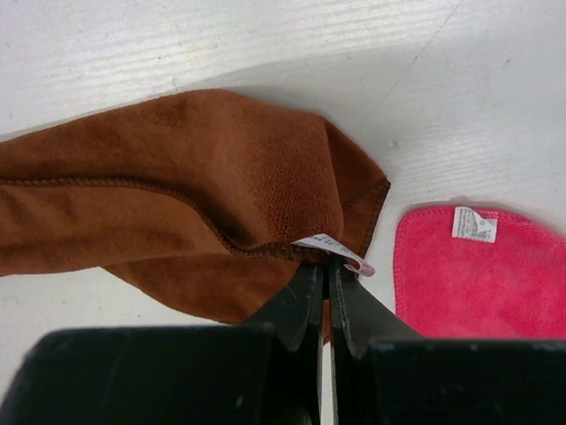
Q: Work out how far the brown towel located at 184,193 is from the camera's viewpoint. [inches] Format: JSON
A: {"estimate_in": 9.2}
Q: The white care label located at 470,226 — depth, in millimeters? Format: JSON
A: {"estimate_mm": 237}
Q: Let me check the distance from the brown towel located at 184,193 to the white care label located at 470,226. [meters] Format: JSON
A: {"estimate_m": 0.172}
